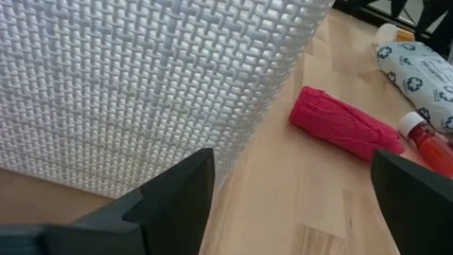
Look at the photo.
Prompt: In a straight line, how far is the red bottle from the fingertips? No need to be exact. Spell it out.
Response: three hundred eight millimetres

